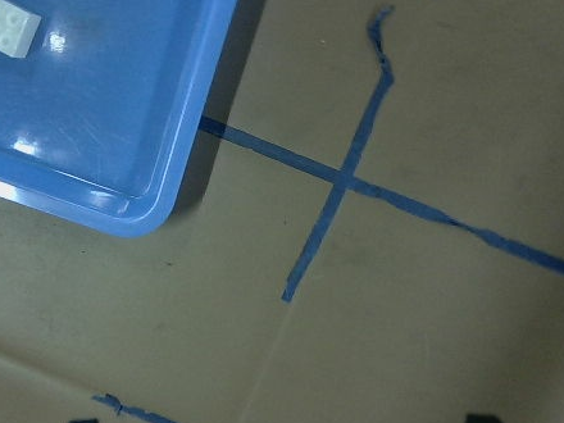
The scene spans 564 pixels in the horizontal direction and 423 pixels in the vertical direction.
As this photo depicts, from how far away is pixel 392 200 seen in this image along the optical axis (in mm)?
431

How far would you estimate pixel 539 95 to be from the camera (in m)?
0.412

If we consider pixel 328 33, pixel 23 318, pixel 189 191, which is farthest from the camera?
pixel 23 318

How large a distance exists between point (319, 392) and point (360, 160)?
183mm

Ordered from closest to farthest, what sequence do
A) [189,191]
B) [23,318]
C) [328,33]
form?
1. [328,33]
2. [189,191]
3. [23,318]

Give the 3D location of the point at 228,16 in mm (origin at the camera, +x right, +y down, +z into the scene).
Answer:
(-34, -124, 377)

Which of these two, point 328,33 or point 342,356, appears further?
point 342,356

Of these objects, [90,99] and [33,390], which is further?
[33,390]

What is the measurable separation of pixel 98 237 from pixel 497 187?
0.959 ft

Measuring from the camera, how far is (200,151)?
0.429m

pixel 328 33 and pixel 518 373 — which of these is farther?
pixel 518 373

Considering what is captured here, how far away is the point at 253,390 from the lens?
1.534ft

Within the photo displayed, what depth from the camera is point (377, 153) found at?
0.424 meters

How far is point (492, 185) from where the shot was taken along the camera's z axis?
426 mm

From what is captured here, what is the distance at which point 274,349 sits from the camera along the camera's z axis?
1.507ft

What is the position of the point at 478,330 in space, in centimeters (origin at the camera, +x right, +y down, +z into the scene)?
(14.4, 8.7, 44.9)

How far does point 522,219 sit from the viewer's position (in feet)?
1.412

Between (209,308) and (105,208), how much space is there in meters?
0.110

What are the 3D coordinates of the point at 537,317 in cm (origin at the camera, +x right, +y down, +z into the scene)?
(18.4, 7.6, 44.5)

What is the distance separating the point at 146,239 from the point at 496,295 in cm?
25.9

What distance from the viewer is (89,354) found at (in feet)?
1.535

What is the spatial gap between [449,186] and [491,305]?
3.71 inches

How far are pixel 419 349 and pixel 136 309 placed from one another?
0.713 ft
